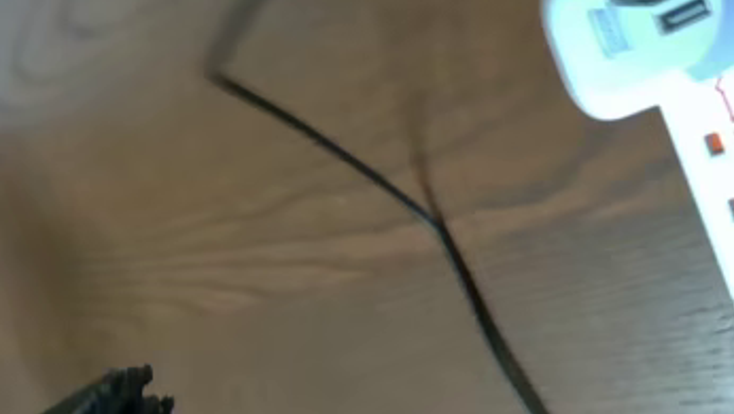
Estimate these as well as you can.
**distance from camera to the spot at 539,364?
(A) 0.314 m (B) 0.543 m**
(A)

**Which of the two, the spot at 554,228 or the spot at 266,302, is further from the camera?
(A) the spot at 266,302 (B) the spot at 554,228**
(A)

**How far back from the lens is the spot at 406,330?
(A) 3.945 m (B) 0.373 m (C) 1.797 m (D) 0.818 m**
(B)

